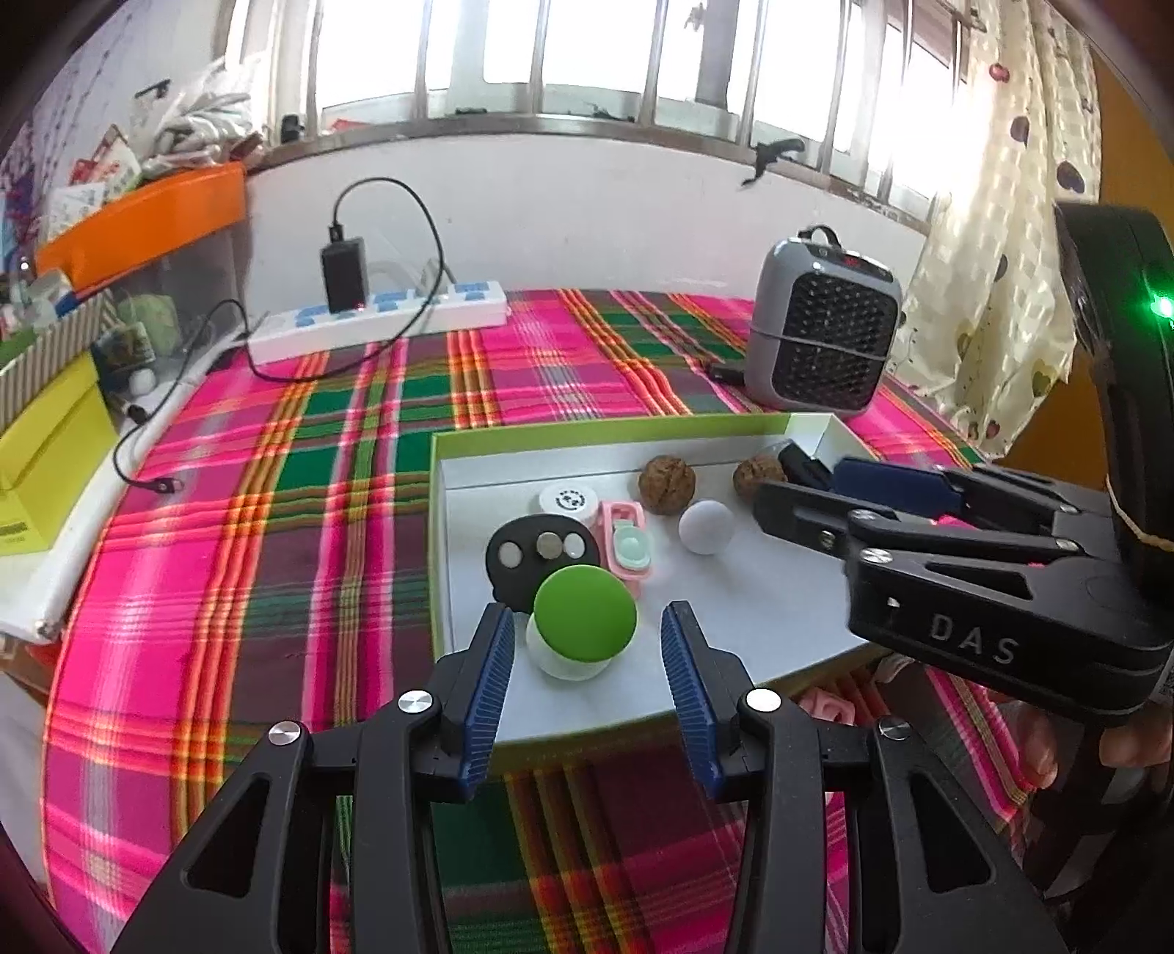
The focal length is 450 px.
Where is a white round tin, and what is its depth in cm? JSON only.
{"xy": [566, 502], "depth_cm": 19.7}
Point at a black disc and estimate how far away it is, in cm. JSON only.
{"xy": [531, 551], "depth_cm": 17.0}
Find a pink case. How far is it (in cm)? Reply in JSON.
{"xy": [628, 546], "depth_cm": 17.8}
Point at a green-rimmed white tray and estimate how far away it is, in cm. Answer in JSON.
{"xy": [764, 602], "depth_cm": 18.8}
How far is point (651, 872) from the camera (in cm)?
10.6
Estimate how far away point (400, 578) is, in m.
0.182
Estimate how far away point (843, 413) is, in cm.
30.5
